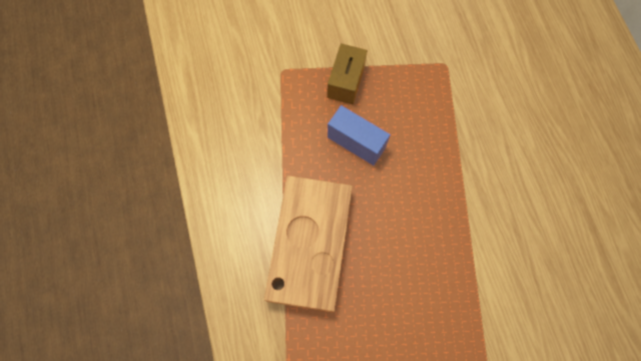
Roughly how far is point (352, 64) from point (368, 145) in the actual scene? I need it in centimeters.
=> 14.5
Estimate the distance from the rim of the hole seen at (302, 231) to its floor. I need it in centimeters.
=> 0.8
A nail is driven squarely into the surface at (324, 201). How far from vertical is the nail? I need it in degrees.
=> 0
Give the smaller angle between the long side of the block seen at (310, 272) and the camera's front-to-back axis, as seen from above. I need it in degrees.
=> 9
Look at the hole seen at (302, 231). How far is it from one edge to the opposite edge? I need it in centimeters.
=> 4.8
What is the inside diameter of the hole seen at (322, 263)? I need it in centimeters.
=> 3.3
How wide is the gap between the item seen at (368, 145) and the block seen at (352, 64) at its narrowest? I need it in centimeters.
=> 3.3
